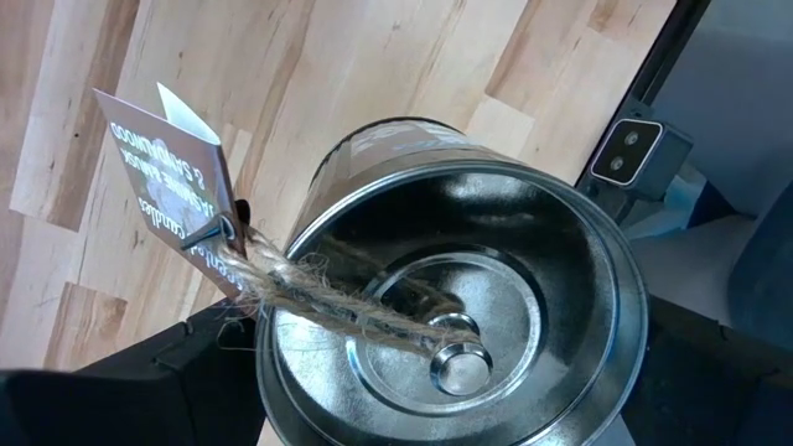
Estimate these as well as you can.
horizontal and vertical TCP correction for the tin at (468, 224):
0.4 centimetres right; 2.9 centimetres up
